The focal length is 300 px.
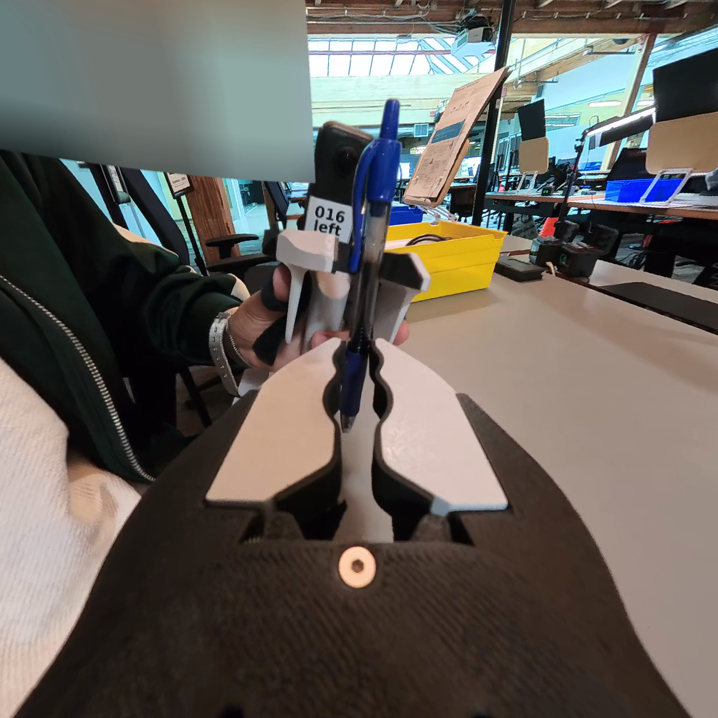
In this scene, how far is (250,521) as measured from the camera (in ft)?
0.20

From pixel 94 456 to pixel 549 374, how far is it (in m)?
0.42

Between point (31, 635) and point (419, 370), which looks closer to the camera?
point (419, 370)

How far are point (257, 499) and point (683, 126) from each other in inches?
89.80

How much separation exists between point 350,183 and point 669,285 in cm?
66.9

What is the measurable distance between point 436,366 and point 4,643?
1.200 ft

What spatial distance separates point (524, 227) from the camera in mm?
3248

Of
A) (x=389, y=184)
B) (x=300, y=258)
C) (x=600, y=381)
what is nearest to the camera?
(x=389, y=184)

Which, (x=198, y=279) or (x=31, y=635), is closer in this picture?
(x=31, y=635)

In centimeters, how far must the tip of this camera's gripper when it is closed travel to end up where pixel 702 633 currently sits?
22.3

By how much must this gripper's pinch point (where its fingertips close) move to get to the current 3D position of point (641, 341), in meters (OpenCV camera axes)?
(0.368, -0.016, 0.246)

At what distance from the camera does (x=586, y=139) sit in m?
1.76

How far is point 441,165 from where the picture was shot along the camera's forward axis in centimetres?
114.5

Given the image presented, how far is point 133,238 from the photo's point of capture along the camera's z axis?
1.411 ft

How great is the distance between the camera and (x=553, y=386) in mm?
323

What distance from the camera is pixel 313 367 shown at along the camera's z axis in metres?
0.11

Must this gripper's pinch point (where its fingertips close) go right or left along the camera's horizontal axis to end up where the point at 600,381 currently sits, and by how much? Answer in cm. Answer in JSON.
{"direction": "right", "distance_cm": 26.2}

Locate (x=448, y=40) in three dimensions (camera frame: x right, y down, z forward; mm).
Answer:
(1477, -5278, 4987)

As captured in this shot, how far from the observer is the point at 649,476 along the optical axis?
8.87 inches

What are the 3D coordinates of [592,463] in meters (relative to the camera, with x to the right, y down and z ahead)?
(0.184, 0.083, 0.238)

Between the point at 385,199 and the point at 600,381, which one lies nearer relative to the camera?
the point at 385,199

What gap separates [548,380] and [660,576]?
0.630 ft

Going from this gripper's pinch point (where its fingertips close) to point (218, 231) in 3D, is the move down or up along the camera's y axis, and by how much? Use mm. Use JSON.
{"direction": "up", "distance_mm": 704}

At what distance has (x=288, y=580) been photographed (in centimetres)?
4.9

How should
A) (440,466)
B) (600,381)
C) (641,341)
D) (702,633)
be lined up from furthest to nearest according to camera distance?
(641,341) → (600,381) → (702,633) → (440,466)

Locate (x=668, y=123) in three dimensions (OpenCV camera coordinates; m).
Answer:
(1.463, -1.116, 1.426)

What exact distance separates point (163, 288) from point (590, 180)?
5592 millimetres
